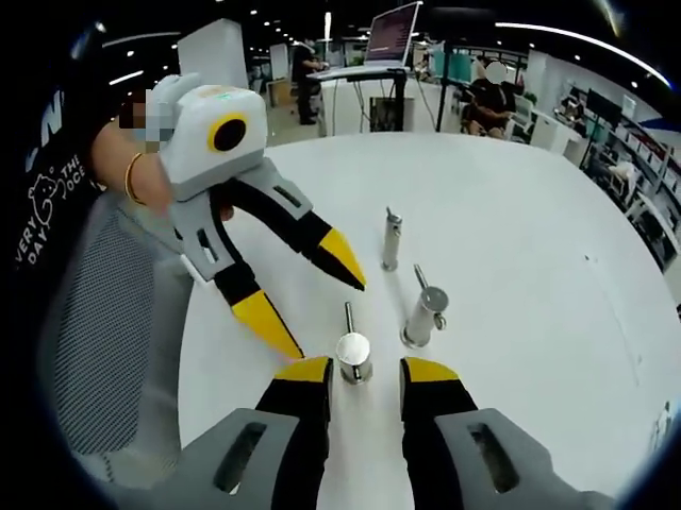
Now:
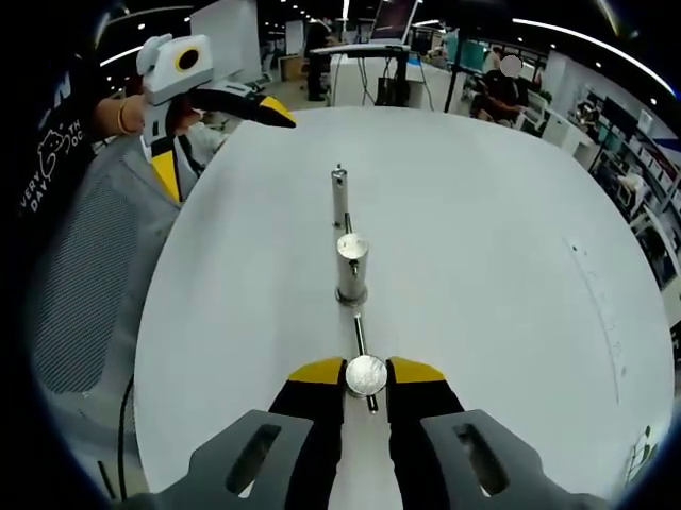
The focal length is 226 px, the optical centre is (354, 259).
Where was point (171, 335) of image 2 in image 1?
[222, 396]
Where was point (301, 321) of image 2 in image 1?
[371, 369]
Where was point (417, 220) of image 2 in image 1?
[456, 254]
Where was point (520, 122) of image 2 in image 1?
[510, 128]
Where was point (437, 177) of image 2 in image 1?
[463, 207]
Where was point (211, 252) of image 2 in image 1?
hidden
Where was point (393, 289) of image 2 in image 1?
[449, 326]
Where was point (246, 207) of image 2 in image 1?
[281, 251]
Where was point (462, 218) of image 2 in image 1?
[492, 246]
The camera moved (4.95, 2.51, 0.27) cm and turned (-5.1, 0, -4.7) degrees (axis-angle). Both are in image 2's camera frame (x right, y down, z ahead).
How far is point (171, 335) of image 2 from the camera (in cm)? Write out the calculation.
Match in image 1: (222, 396)
Lens distortion: too large to triangulate
Estimated depth ~ 15.4 cm
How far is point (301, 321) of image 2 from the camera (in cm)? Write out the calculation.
Match in image 1: (371, 369)
Lens distortion: too large to triangulate
Estimated depth ~ 17.3 cm
